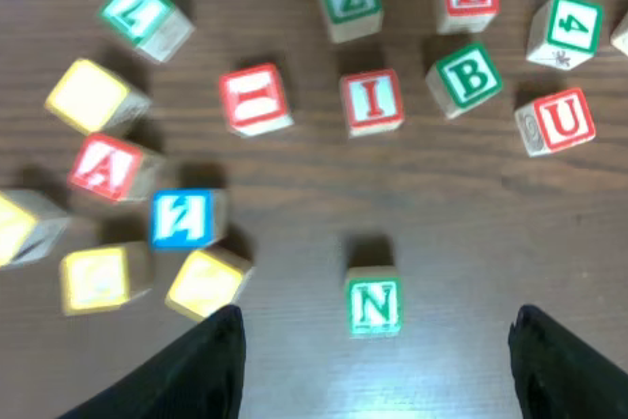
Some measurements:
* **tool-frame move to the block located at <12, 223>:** 7 inches left, 2 inches down and 5 inches forward
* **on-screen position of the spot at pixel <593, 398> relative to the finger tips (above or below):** below
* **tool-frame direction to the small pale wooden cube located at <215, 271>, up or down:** down
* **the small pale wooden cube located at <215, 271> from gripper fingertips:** 6 inches
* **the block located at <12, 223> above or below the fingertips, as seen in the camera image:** above
